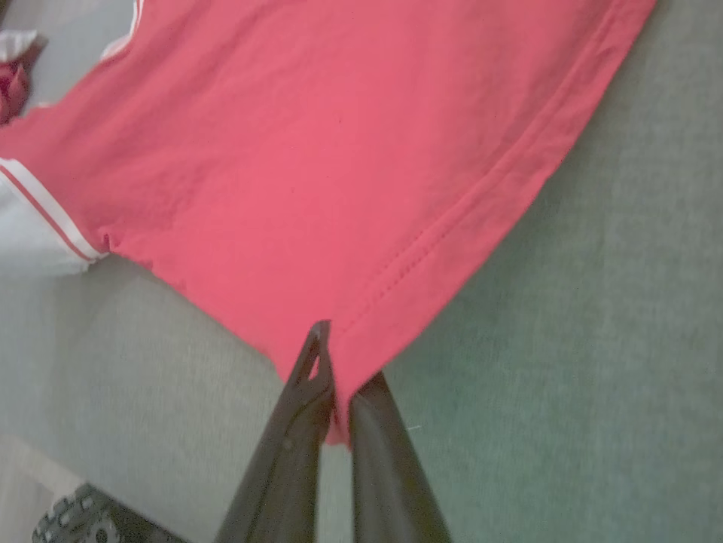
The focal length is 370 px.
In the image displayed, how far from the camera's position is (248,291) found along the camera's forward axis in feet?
0.74

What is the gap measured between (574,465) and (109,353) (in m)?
0.31

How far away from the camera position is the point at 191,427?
22.9 centimetres

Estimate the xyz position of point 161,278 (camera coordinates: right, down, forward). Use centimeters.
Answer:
(-13.7, 0.5, 24.4)

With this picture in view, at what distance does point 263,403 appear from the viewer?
21.2 centimetres

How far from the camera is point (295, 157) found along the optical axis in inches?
9.40

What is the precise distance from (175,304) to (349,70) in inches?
7.62

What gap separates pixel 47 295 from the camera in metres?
0.33

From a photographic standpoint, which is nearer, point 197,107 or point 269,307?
point 269,307

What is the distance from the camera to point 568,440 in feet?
0.53

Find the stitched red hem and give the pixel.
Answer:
(451,226)

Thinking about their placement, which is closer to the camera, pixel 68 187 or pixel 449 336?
pixel 449 336

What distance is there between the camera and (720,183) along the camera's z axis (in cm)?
16.9

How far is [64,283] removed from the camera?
1.041 ft

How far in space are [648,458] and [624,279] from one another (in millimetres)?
75

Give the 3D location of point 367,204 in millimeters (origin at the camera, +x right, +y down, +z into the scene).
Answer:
(3, -37, 211)

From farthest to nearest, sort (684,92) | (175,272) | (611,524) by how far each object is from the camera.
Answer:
(175,272)
(684,92)
(611,524)

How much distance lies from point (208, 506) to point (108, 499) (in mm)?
108
